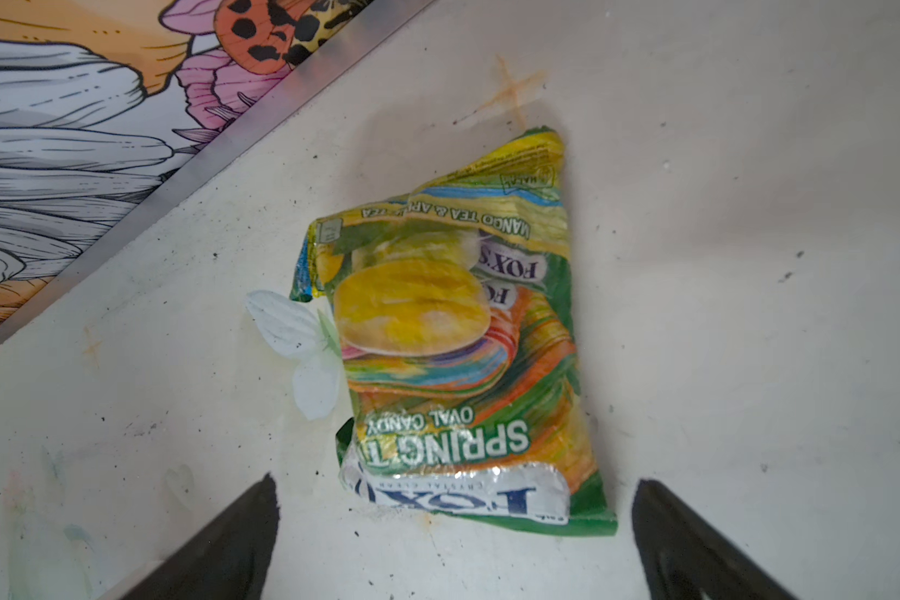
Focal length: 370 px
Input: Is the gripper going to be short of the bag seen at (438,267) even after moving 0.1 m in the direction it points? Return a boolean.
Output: False
